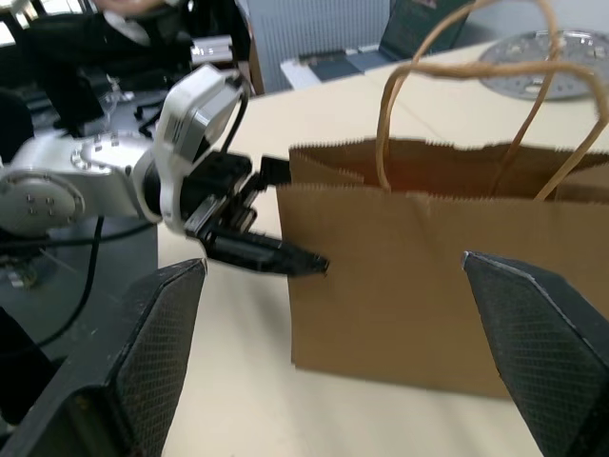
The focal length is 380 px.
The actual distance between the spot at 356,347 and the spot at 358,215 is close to 108 millimeters.
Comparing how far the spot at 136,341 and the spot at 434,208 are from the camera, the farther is the spot at 434,208.
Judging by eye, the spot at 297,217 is 215 millimeters from the camera.
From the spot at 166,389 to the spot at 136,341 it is 18 millimeters.
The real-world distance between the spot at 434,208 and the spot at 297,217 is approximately 74 millimeters.
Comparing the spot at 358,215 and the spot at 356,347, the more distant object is the spot at 356,347.
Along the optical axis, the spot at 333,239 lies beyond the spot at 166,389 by 143 millimeters.
